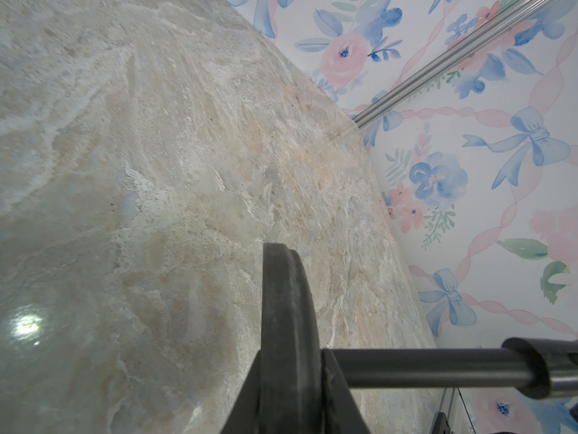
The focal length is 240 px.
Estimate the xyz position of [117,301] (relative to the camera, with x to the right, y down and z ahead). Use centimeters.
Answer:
(-10.5, 4.9, 15.1)

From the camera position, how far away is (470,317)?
23.51 inches

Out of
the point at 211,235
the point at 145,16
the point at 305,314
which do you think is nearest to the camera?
the point at 305,314

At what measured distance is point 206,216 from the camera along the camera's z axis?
224 millimetres

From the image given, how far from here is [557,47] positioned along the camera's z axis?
56.6cm

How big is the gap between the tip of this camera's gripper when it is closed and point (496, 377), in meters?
0.095

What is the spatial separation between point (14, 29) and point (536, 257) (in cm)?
85.6

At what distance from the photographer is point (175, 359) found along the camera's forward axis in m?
0.162

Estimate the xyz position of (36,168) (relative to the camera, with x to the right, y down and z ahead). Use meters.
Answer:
(-0.147, -0.026, 0.146)

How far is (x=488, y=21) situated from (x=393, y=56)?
251mm

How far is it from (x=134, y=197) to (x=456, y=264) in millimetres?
729

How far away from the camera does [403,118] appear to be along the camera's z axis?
0.775 meters

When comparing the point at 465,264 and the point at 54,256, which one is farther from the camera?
the point at 465,264

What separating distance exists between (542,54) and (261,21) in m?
0.680

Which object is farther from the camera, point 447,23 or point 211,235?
point 447,23

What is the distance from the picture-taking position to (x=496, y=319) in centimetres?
56.5

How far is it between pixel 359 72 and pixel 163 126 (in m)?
0.623

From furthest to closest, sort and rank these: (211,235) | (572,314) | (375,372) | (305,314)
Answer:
(572,314) → (211,235) → (375,372) → (305,314)

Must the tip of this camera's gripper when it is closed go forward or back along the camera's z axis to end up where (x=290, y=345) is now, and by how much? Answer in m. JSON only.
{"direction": "back", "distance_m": 0.024}

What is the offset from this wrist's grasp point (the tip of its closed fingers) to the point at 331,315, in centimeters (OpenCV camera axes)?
(5.3, 6.8, 21.8)

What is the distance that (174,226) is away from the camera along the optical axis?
0.196m

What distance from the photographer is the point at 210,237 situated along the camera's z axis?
0.713 feet

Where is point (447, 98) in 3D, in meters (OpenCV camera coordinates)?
(0.465, -0.324, 0.702)

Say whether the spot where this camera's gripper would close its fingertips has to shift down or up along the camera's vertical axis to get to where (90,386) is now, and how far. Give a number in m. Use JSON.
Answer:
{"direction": "down", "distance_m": 0.031}

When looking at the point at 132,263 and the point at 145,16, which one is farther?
the point at 145,16

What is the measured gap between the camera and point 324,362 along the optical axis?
83mm

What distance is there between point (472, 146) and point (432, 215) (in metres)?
0.198
